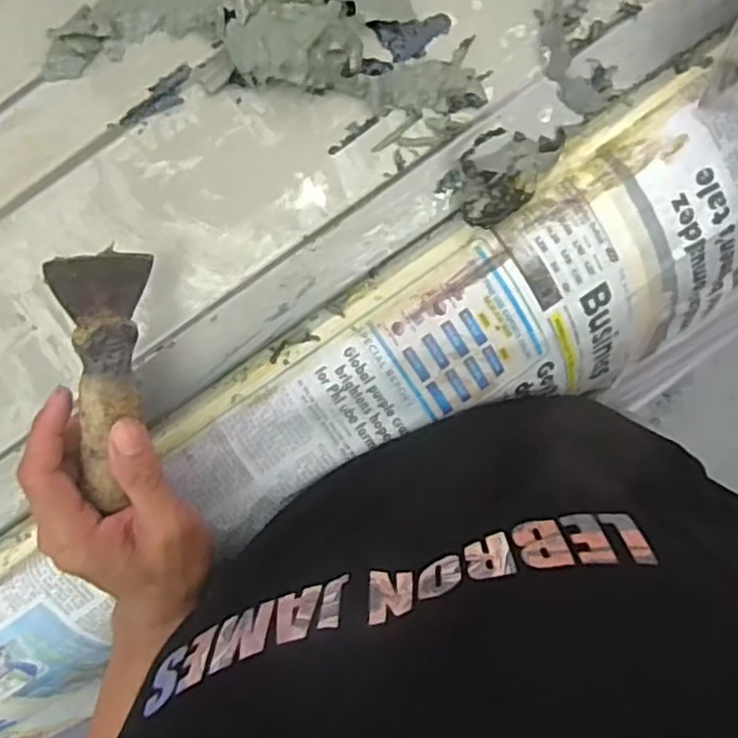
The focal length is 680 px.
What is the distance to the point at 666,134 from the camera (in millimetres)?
397

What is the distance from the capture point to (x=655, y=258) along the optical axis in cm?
41.9

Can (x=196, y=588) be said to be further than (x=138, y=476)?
Yes

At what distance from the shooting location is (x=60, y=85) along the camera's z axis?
1.222ft

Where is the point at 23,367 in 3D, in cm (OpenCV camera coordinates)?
(-20.6, -0.1, 40.6)

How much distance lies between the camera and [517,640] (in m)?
0.44

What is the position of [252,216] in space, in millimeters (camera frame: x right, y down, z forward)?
(-68, -89, 396)

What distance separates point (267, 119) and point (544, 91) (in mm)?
159

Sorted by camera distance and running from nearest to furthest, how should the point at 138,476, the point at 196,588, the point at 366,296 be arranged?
1. the point at 138,476
2. the point at 196,588
3. the point at 366,296

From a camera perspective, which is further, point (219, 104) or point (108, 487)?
point (219, 104)

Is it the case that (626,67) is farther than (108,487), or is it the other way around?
(626,67)

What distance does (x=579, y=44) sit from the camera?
0.39 metres

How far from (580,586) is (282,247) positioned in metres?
0.29

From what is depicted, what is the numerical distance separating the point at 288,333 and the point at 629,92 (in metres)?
0.25

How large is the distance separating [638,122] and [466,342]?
0.542 ft

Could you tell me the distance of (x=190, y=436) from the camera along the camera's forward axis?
1.364 feet

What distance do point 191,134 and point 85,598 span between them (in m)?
0.29

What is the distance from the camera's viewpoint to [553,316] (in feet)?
1.37

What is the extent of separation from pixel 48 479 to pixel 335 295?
0.19 meters

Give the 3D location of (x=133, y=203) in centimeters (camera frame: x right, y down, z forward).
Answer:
(-13.4, -9.4, 38.8)

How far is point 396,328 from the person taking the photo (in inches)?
16.05

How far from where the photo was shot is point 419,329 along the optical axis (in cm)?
40.7

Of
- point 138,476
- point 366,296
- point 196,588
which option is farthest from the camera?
point 366,296
